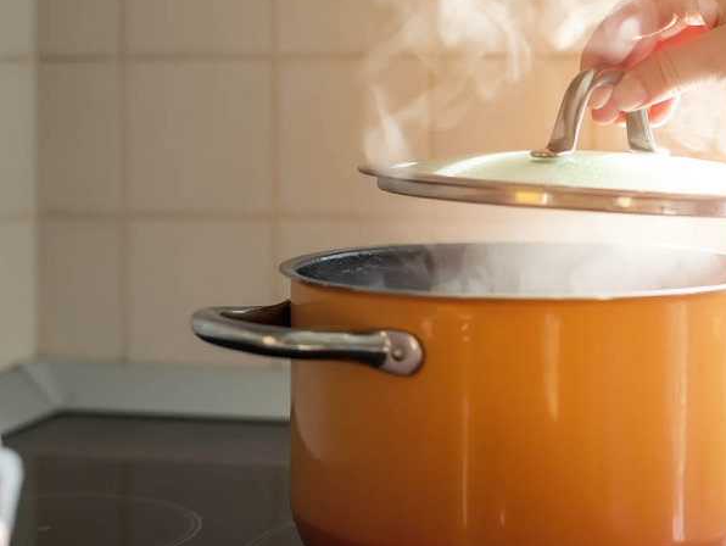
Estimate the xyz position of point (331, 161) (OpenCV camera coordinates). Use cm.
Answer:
(-3, -10, 124)

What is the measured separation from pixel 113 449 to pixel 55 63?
39cm

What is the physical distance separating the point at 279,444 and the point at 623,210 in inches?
20.9

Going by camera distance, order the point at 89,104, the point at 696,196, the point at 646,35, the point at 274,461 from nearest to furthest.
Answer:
the point at 696,196 < the point at 646,35 < the point at 274,461 < the point at 89,104

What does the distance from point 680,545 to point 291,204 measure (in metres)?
0.64

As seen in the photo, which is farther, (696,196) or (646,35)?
(646,35)

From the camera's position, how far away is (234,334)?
0.68 metres

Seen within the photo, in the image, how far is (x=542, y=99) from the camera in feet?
3.85

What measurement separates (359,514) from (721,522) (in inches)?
7.4

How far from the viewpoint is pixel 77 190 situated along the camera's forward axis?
130cm

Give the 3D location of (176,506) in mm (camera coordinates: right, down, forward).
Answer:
(-129, 161, 949)

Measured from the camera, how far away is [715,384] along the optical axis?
0.69m

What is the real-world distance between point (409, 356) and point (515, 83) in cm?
56

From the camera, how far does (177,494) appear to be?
98 cm

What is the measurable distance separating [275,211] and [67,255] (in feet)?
0.70

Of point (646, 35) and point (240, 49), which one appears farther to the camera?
point (240, 49)

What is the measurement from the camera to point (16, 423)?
47.9 inches

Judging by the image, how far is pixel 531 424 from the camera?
662 mm

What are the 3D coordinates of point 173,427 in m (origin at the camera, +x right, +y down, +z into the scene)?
(-0.17, 0.14, 1.21)

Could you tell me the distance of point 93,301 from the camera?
4.30 feet

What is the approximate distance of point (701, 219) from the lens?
1165 millimetres

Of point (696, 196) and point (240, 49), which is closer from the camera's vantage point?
point (696, 196)

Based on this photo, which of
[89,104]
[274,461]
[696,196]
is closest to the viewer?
[696,196]
